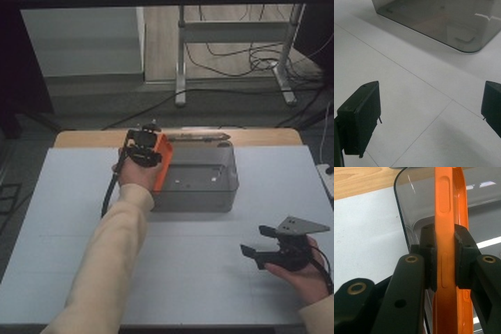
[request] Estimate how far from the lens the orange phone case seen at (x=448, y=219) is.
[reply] 9.8 centimetres
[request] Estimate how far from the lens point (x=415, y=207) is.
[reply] 22.6 centimetres
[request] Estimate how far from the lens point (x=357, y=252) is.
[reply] 21.9 centimetres
